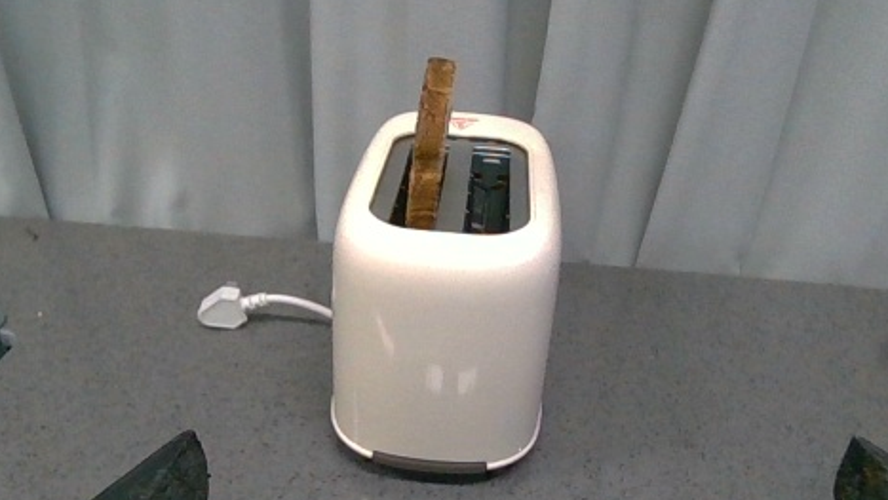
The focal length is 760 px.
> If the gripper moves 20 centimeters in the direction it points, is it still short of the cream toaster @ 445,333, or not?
yes
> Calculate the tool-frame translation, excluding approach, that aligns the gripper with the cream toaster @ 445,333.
0.9 centimeters to the left and 14.5 centimeters down
